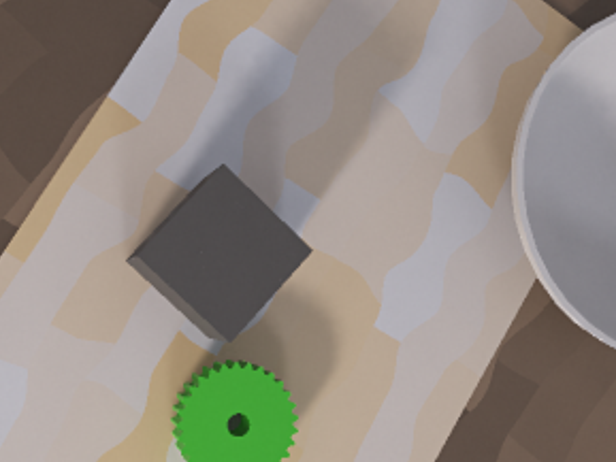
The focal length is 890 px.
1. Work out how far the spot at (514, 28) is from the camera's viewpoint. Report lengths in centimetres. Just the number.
43.7
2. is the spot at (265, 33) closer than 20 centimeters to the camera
no
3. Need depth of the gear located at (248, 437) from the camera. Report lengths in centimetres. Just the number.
36.7
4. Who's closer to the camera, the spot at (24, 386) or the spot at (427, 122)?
spot at (24, 386)
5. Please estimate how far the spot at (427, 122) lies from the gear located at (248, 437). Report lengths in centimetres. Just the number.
16.7
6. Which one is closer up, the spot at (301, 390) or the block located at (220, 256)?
block located at (220, 256)
